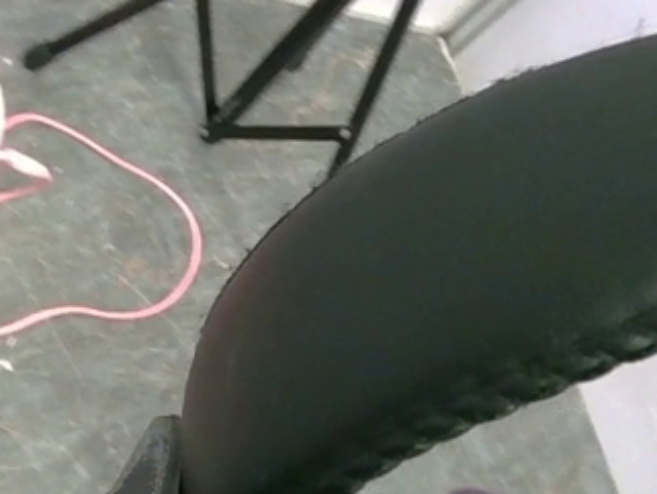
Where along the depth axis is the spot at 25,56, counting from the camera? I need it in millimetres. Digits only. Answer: 672
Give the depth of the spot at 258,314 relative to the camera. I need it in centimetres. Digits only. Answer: 9.0
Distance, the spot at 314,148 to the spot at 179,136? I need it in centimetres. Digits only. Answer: 14.6
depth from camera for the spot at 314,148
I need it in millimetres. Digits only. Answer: 836
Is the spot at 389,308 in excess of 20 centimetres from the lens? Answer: no
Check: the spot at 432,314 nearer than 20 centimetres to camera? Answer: yes
